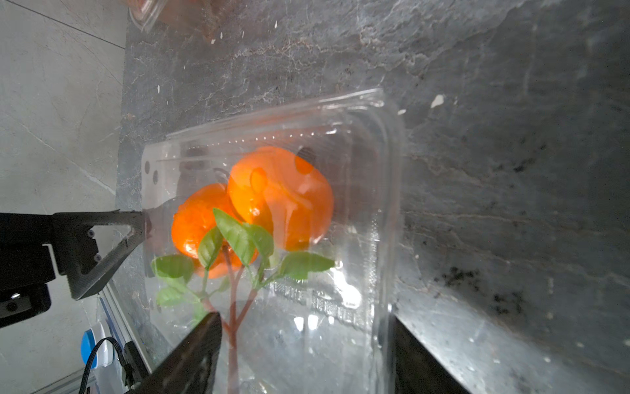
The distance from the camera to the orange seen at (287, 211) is 108 millimeters.
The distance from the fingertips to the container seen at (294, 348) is 89 millimeters.
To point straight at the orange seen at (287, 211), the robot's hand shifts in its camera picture up.
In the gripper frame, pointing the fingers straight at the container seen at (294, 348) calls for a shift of 8 millimeters to the left and 80 millimeters down.
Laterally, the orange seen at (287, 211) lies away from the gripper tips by 9 millimeters to the left.
